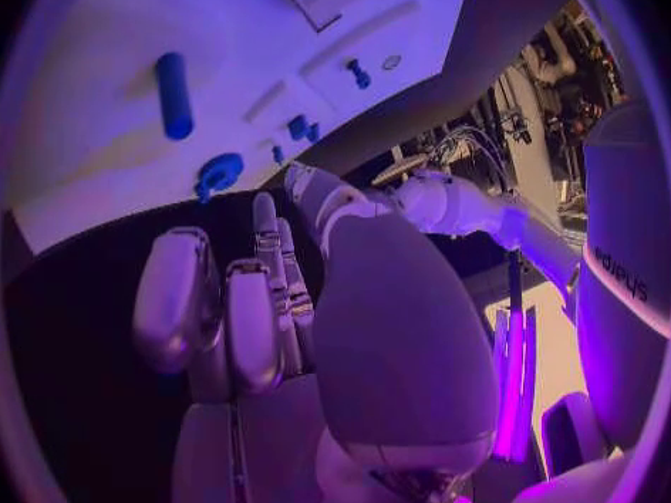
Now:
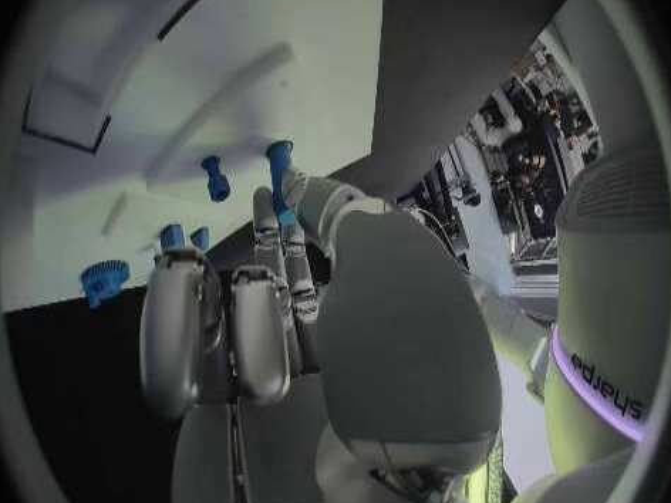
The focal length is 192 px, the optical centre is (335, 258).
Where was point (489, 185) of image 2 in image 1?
[541, 124]
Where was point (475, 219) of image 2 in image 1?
[525, 158]
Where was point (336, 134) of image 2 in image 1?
[424, 56]
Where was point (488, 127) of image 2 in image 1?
[540, 61]
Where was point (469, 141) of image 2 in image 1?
[521, 73]
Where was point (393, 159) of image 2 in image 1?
[455, 81]
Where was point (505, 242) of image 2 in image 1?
[554, 189]
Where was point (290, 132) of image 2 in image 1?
[400, 51]
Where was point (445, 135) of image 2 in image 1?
[498, 64]
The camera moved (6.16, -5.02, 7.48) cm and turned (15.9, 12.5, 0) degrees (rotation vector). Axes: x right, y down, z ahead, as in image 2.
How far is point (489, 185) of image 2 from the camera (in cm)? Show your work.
Match in image 1: (541, 124)
Lens distortion: too large to triangulate
Depth ≈ 205.4 cm
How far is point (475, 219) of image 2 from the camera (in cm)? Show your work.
Match in image 1: (525, 158)
Lens distortion: too large to triangulate
Depth ≈ 211.1 cm
